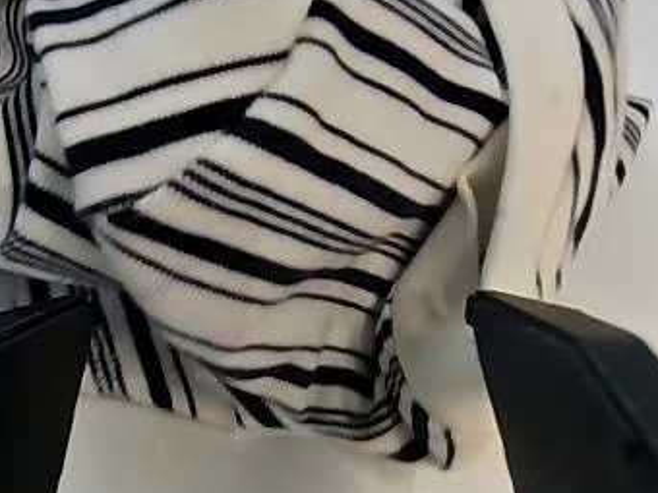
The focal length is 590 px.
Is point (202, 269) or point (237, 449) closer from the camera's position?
point (202, 269)

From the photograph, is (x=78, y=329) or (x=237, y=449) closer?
(x=78, y=329)

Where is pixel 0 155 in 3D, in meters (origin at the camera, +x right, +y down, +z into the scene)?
(-0.062, -0.017, 0.108)

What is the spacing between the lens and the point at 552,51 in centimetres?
12.2

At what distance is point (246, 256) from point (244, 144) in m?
0.02

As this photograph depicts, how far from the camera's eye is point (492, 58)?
0.382 ft

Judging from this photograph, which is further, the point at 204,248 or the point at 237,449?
the point at 237,449

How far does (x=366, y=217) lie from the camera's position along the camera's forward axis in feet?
0.37

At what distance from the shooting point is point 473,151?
113mm

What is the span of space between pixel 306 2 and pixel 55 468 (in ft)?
0.28

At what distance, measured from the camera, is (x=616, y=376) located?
0.07 m

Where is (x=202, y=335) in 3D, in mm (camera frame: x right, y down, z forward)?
(-22, 16, 100)

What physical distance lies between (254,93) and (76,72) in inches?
1.10

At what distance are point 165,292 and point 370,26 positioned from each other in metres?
0.06

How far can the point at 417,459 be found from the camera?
13.6 centimetres

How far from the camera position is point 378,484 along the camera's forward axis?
13.7 centimetres

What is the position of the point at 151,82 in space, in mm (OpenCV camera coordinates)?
(-28, -26, 93)

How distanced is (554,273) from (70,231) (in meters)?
0.10

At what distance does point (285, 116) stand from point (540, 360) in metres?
0.05

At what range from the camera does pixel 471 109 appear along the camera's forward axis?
4.40 inches

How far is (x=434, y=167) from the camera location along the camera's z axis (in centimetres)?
11.0
